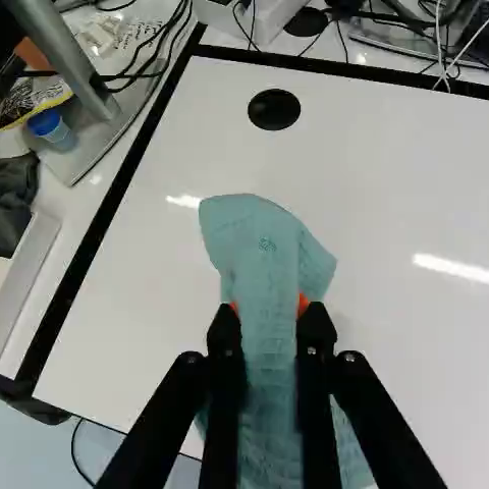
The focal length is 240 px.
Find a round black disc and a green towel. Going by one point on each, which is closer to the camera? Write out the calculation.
Round black disc: at (273, 109), depth ≈ 40.8 cm
Green towel: at (269, 260), depth ≈ 12.5 cm
Depths: 12.5 < 40.8
Closer to the camera: green towel
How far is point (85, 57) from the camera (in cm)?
37.7
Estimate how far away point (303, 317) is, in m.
0.132
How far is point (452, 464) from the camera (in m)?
0.255
